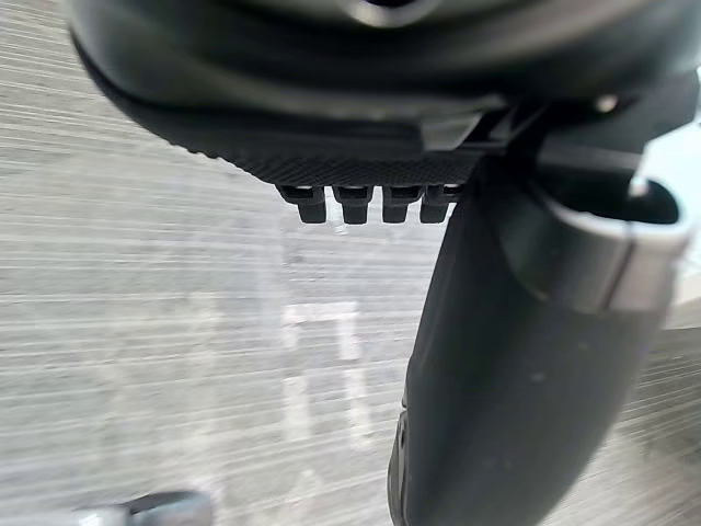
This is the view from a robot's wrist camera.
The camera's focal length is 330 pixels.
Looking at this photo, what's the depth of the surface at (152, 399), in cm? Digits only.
53.1
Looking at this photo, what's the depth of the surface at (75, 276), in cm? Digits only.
56.1
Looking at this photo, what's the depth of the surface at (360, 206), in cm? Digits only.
14.1
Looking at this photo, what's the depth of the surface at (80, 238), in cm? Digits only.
59.0
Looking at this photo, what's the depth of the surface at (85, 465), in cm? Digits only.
46.5
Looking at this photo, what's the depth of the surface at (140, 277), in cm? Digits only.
60.2
